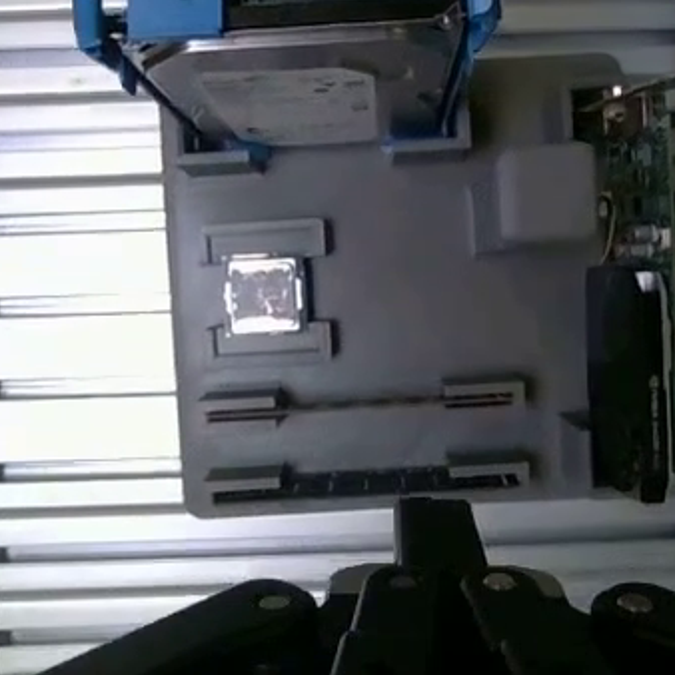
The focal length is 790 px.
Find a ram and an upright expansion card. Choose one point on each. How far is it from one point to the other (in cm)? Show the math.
Ram: pixel (368, 480), depth ≈ 36.4 cm
Upright expansion card: pixel (634, 314), depth ≈ 30.0 cm
Gap across the image ≈ 12.9 cm
Depth gap = 36.4 − 30.0 = 6.4 cm
Total distance = √(gap across the image² + depth gap²) = √(12.9² + 6.4²) = 14.4 cm
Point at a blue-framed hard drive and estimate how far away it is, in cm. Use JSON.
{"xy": [288, 70], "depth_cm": 24.6}
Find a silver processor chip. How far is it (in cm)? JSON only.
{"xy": [262, 292], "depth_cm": 35.3}
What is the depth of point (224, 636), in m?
0.096
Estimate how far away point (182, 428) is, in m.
0.365
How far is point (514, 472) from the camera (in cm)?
34.8
